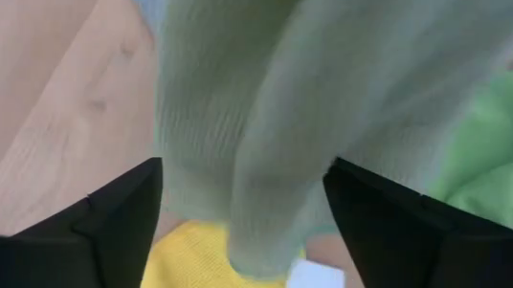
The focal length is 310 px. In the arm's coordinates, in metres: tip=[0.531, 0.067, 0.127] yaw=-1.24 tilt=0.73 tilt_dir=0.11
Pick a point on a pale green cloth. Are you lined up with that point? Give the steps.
Pale green cloth: at (292, 87)
Where the gripper would land if lowered straight down: (245, 172)
Gap right in the image ≈ 0.006 m
Gap up in the image ≈ 0.018 m
Image right, in the arm's axes = (cos(yaw), sin(yaw)) = (cos(-1.24), sin(-1.24)) = (0.325, -0.946)
Image up, in the arm's axes = (-sin(yaw), cos(yaw)) = (0.946, 0.325)
Move = gap right · image right + gap up · image up = 0.006 · (0.325, -0.946) + 0.018 · (0.946, 0.325) = (0.019, 0.000) m
Target = tip + move = (0.531, 0.067) + (0.019, 0.000) = (0.550, 0.067) m
Distance to move = √(0.019² + 0.000²) = 0.019 m
Lined up (within 0.02 m)? 0.019 < 0.02, so yes
